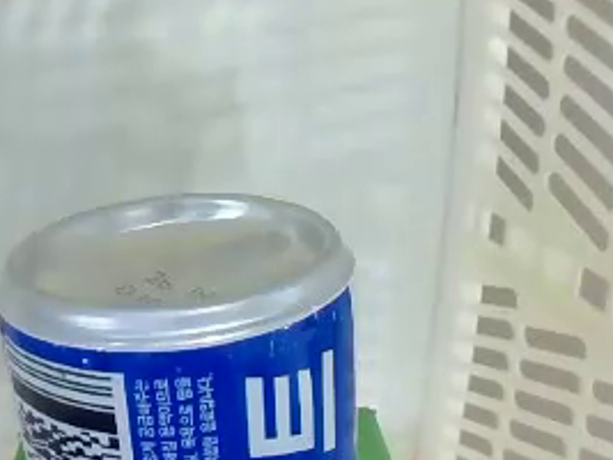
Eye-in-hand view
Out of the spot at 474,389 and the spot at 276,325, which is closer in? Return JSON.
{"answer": "spot at 276,325"}
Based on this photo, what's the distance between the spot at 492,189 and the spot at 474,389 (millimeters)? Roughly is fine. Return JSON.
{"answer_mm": 72}
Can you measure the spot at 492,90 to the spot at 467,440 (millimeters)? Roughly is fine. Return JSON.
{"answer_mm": 127}
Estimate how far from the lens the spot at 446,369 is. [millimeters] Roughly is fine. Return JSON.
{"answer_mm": 304}
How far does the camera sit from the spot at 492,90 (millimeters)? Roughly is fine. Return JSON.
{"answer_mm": 268}
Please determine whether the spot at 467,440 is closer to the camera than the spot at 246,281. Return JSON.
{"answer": false}
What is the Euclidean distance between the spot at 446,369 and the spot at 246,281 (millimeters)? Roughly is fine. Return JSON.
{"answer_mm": 212}
